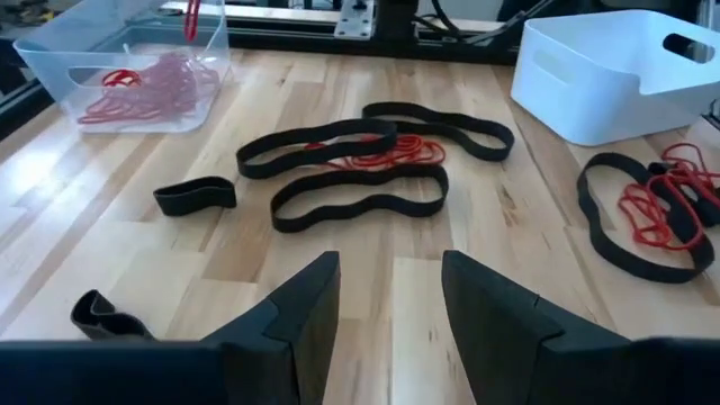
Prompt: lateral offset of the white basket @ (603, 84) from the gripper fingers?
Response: I'd say 20.0 centimetres right.

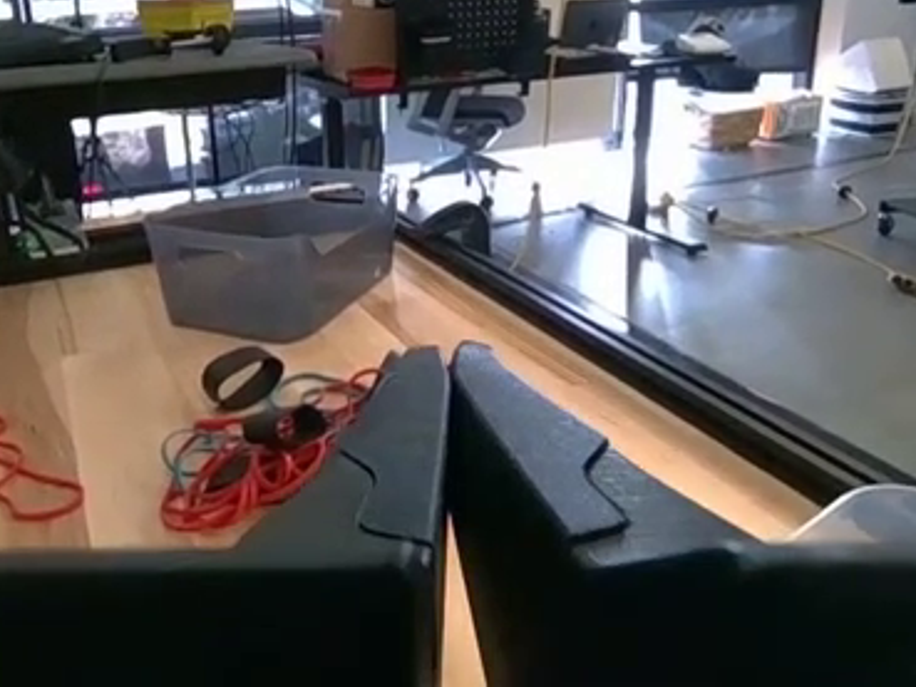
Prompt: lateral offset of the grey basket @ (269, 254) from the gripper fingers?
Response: I'd say 8.4 centimetres left.

